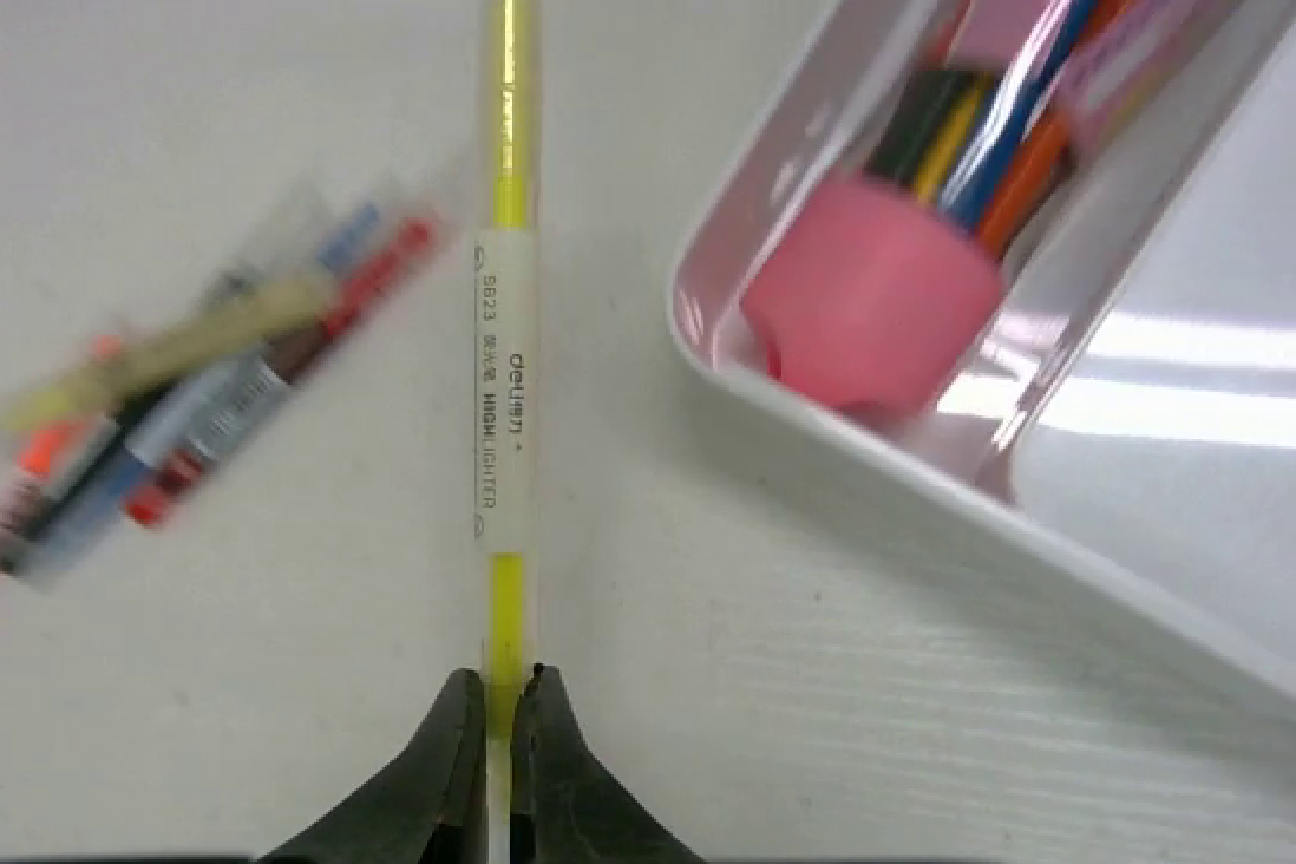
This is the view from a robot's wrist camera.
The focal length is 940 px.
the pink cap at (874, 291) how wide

3.9 cm.

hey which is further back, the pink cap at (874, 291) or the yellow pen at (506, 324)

The pink cap.

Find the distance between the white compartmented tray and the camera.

18.5 cm.

